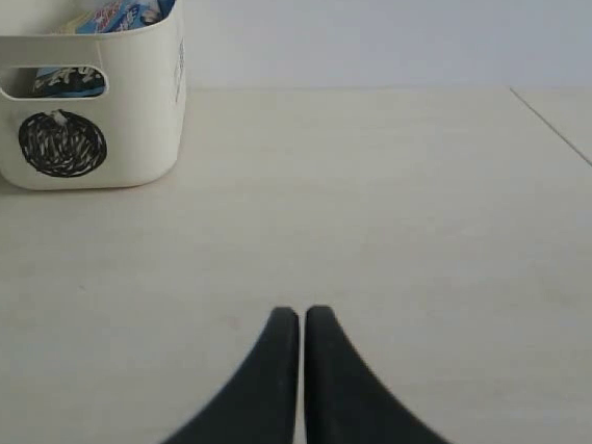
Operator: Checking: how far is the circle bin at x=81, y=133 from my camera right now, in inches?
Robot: 16.8 inches.
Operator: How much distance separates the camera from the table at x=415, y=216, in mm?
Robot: 441 millimetres.
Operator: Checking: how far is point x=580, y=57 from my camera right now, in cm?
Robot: 65.3 centimetres.
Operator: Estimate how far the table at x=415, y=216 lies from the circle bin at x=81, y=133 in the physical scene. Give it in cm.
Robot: 28.8 centimetres.
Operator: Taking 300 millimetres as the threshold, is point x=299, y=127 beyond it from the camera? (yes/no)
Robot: Yes.
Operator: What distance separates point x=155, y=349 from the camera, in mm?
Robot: 328 millimetres.
